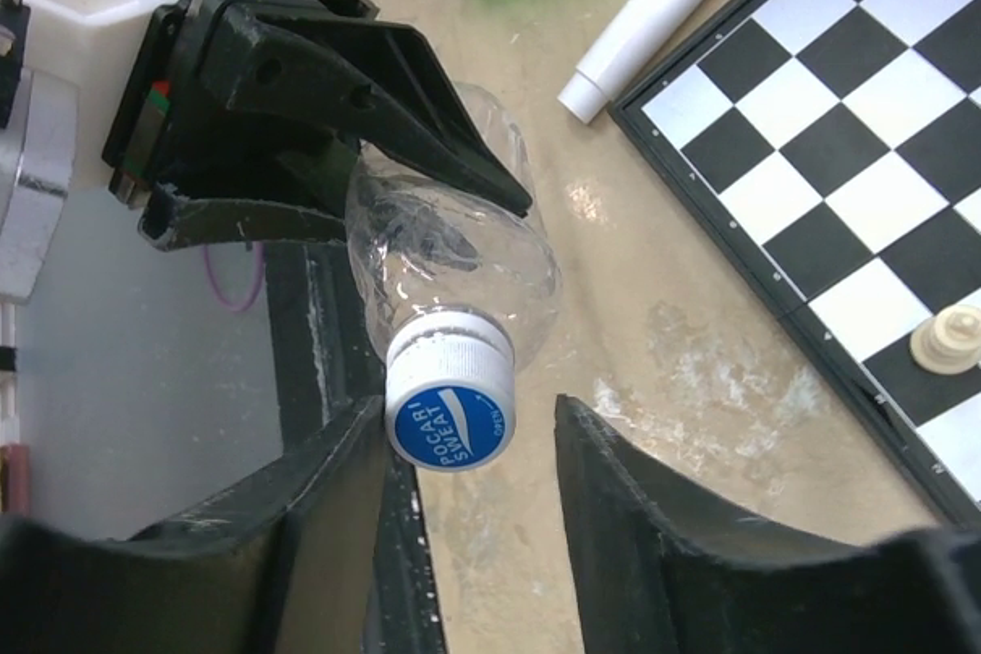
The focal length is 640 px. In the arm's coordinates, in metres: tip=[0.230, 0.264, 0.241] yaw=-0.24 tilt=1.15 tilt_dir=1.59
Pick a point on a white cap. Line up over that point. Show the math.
White cap: pixel (450, 413)
Where the gripper would land: (469, 410)
Offset right in the picture ≈ 0.002 m
Offset up in the picture ≈ -0.001 m
Picture right, in the arm's axes = (cos(yaw), sin(yaw)) = (cos(-0.24), sin(-0.24)) = (0.971, -0.238)
Picture up, in the arm's axes = (-sin(yaw), cos(yaw)) = (0.238, 0.971)
Move = offset right * picture right + offset up * picture up = 0.002 * (0.971, -0.238) + (-0.001) * (0.238, 0.971) = (0.002, -0.001) m
New position = tip + move = (0.230, 0.264) + (0.002, -0.001) = (0.232, 0.263) m
Length of the move = sqrt(0.002^2 + (-0.001)^2) = 0.002 m
Lined up already (within 0.02 m)? 0.002 < 0.02, so yes
